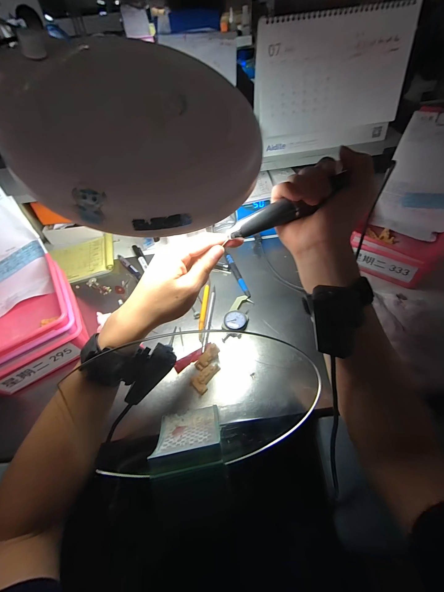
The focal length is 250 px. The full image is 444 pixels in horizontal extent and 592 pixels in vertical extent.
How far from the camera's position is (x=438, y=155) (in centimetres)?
43.6

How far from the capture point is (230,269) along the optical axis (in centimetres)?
50.1

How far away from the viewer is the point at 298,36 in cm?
40.7

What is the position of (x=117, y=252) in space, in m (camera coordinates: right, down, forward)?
(-0.236, -0.100, 0.560)

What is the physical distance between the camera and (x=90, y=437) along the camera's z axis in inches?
10.35

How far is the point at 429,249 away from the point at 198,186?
49.3 cm

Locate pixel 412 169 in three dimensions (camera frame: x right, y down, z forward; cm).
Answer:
(35.7, -23.7, 46.4)

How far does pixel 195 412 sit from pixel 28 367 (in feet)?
0.81

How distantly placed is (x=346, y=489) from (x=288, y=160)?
0.57 metres

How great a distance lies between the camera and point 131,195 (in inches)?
6.91

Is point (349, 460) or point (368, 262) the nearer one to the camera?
point (349, 460)

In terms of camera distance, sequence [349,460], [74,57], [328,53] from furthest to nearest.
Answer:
[328,53] → [349,460] → [74,57]

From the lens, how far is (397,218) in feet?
1.65

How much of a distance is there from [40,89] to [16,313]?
367 mm

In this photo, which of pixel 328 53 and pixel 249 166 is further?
pixel 328 53

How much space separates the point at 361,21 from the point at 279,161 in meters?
0.23

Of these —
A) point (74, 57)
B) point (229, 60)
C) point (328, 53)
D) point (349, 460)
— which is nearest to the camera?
point (74, 57)

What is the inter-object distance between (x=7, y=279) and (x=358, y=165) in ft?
1.76

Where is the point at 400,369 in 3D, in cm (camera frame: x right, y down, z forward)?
(18.6, 7.7, 25.9)

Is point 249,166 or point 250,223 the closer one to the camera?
point 249,166

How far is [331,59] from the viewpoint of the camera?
43.0cm

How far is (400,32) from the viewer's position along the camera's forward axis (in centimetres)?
41.2

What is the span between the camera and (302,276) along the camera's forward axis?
0.27 m
